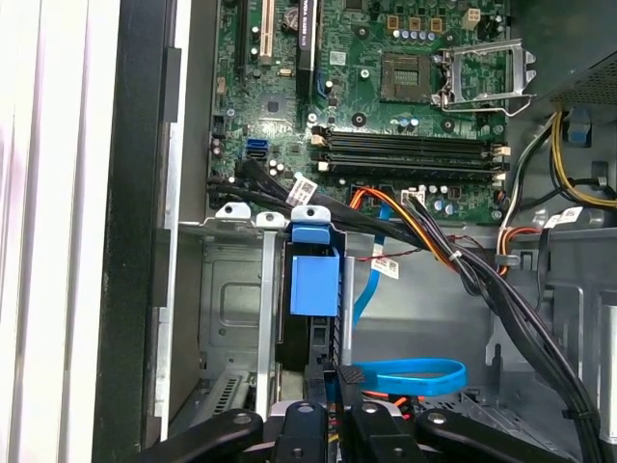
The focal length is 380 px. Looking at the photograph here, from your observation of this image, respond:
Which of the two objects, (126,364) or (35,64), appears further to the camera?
(35,64)

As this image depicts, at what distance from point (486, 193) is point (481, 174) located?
0.032m

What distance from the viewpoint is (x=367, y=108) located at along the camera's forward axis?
0.316 m

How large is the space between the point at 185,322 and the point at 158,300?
0.381 feet

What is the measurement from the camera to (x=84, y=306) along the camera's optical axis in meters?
0.316

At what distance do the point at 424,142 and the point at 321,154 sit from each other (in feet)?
0.284

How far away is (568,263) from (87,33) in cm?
41.7

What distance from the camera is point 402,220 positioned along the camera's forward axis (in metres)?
0.269

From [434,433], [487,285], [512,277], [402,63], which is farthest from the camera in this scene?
[402,63]

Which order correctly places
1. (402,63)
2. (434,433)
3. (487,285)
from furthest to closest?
(402,63) > (487,285) > (434,433)

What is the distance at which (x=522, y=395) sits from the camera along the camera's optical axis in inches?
11.35

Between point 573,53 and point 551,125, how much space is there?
0.213 feet

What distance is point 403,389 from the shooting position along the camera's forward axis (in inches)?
6.25

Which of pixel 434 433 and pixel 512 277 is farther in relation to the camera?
pixel 512 277

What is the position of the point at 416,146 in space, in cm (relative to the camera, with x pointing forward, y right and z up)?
(30.8, 8.9, 7.4)

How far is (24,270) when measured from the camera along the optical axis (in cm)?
31.6

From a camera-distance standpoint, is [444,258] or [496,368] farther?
[496,368]

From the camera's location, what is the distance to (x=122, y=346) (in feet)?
0.485

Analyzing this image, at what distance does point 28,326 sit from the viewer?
31.4cm

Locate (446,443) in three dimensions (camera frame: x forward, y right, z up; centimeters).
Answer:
(10.1, 3.7, -5.5)

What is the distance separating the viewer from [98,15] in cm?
33.0

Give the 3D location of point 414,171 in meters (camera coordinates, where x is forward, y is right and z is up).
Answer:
(0.290, 0.081, 0.050)
